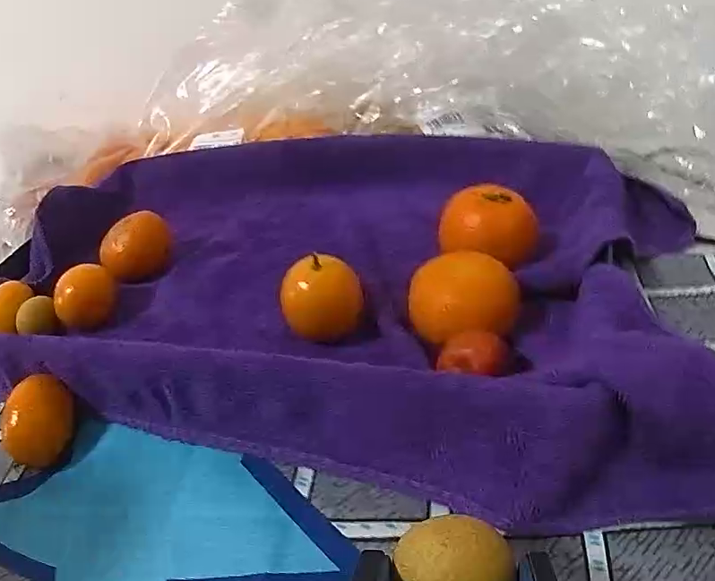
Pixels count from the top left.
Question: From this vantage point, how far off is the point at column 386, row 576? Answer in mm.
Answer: ~97 mm.

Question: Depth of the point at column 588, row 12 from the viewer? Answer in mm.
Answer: ~329 mm.

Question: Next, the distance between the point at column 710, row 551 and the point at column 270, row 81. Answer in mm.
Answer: ~424 mm.

